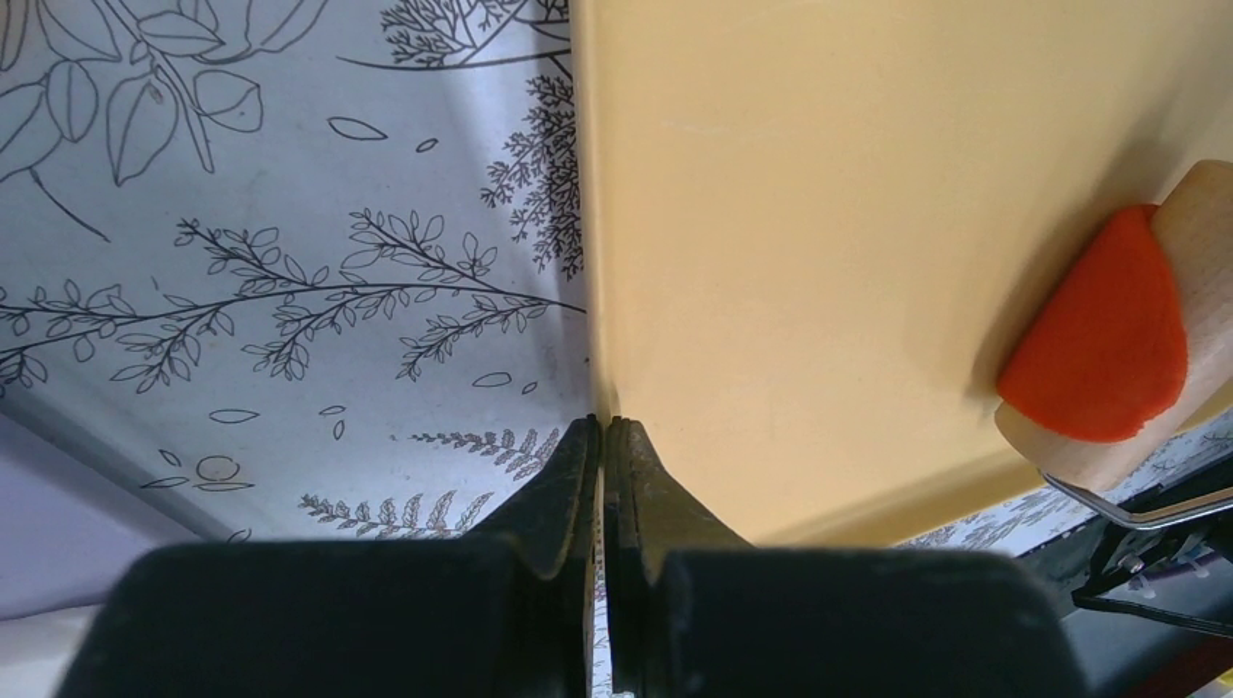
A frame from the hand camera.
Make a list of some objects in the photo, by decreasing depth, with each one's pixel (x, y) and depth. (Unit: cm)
- orange dough: [1105, 355], 17.3 cm
- wooden rolling pin: [1193, 229], 16.0 cm

